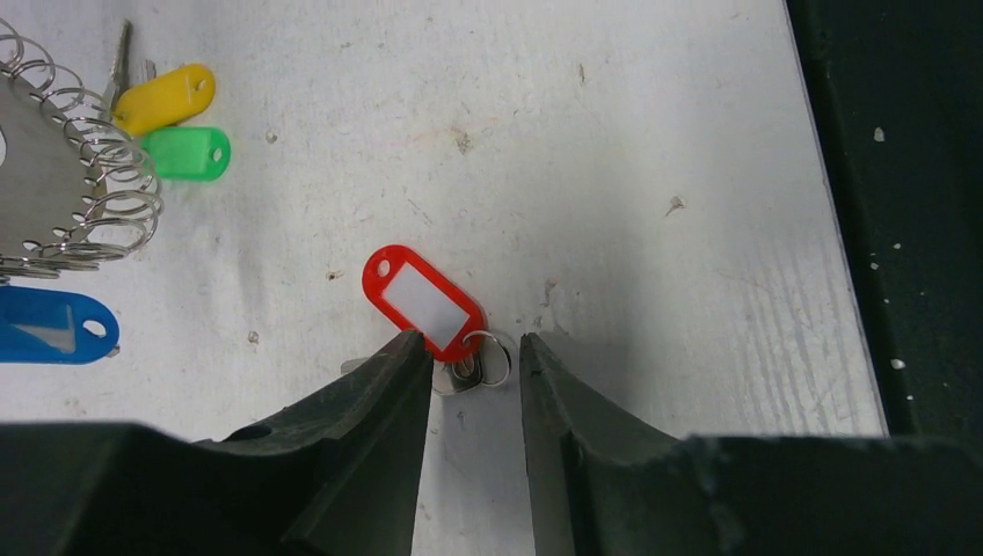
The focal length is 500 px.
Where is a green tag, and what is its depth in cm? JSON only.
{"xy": [189, 151], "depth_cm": 20.1}
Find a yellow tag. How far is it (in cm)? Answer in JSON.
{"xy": [175, 95], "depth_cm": 20.5}
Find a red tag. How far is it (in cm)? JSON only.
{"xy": [417, 298], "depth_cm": 16.7}
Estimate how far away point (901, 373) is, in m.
0.121
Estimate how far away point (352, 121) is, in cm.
18.1
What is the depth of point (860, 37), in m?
0.128
